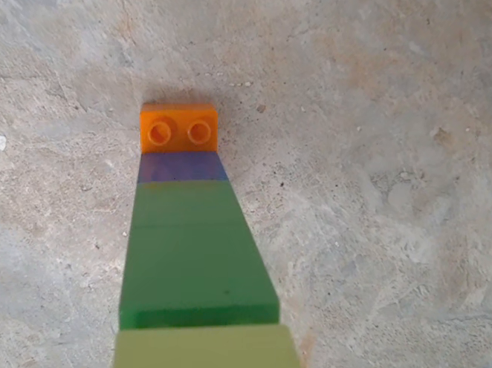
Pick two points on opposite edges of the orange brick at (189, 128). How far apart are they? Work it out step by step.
Real size ~ 3.2 cm
Edge pixels: (140, 128), (217, 128)
Apparent size = 217 - 140 = 77 px
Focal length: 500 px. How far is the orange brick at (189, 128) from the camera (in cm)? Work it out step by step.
Distance = focal length * real size / apparent size = 500 * 3.2 / 77 = 20.8 cm
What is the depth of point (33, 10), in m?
0.208
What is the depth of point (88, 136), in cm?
22.3
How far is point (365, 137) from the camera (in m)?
0.234
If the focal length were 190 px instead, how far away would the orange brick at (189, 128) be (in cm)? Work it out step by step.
Distance = focal length * real size / apparent size = 190 * 3.2 / 77 = 7.9 cm
